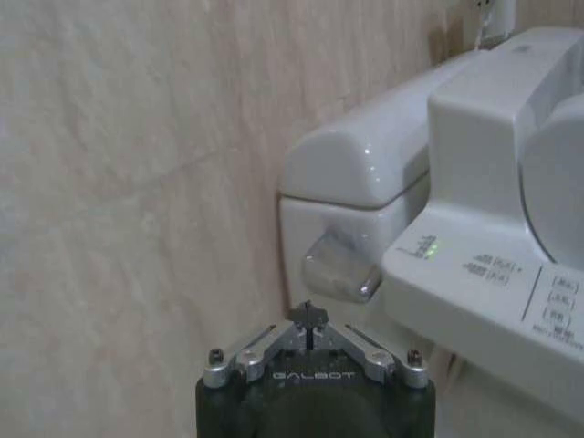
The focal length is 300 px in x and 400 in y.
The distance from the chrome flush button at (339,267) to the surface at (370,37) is 39.5 cm.
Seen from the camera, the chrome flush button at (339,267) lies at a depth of 30.1 cm.
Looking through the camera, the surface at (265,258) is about 38.8 cm away.
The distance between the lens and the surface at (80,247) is 25.2 cm.
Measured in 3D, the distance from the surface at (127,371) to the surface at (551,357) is 32.0 cm.
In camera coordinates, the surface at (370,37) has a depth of 54.8 cm.
